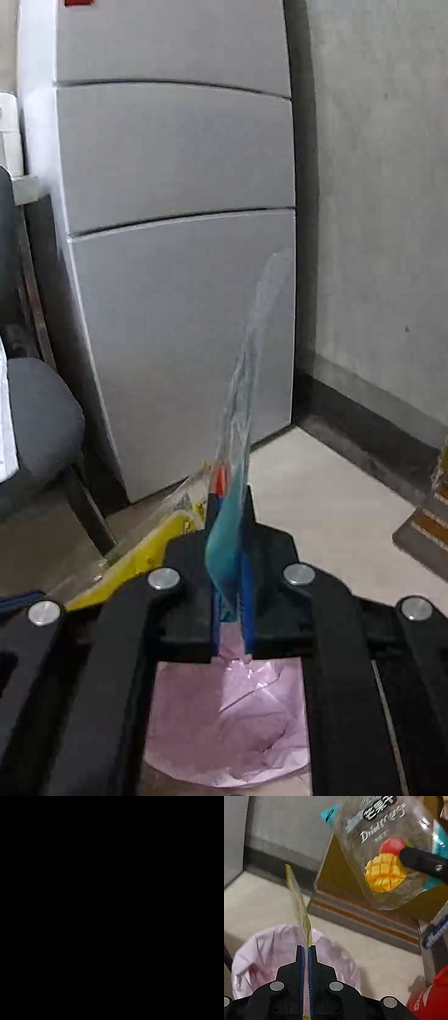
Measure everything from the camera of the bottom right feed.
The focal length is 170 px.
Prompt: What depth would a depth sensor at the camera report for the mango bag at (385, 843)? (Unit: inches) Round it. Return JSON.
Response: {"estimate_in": 6}

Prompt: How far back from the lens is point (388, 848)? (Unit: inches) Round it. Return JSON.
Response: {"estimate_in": 6}

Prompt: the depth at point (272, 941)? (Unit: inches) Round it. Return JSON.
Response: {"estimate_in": 15}

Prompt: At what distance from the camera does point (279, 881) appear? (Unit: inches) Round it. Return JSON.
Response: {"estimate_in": 38}

